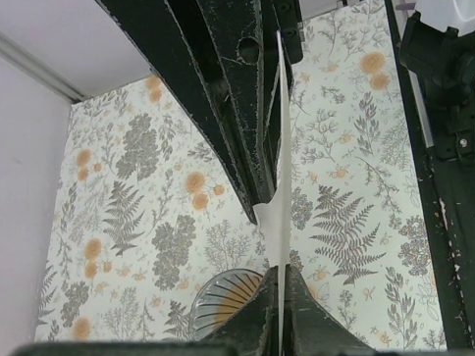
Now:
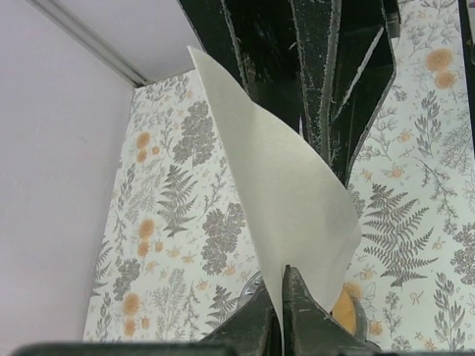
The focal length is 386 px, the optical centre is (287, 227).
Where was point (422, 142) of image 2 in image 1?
[362, 142]
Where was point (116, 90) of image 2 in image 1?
[50, 107]
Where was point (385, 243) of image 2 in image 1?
[335, 243]
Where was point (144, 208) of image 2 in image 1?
[89, 228]
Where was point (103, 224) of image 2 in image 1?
[46, 248]
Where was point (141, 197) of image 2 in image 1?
[85, 217]
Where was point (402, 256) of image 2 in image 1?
[352, 254]
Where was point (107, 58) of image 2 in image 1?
[38, 74]
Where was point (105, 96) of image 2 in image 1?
[39, 114]
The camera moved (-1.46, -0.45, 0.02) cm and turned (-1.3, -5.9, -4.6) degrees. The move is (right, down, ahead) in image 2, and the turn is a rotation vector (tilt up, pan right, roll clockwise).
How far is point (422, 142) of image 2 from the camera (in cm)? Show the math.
Match in image 1: (362, 142)
Lens distortion: small
Corrected for the turn = (362, 142) rotated by (1.3, 5.9, 4.6) degrees = (412, 138)
Shift in x = 412 - 422 = -10 px
Pixels from centre = 412 - 287 = 125 px
Depth = (focal length * move right - pixels from centre * move ahead) / shift = (386 * (-1.46) - 125 * 0.02) / (-10) = (-563.56 - 2.5) / (-10) = -566.06 / (-10) = 56.6 cm
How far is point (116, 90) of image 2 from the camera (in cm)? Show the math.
Match in image 1: (50, 107)
Lens distortion: small
Corrected for the turn = (50, 107) rotated by (1.3, 5.9, 4.6) degrees = (110, 88)
Shift in x = 110 - 116 = -6 px, too small to triangulate
Depth by eye ≈ 88.6 cm
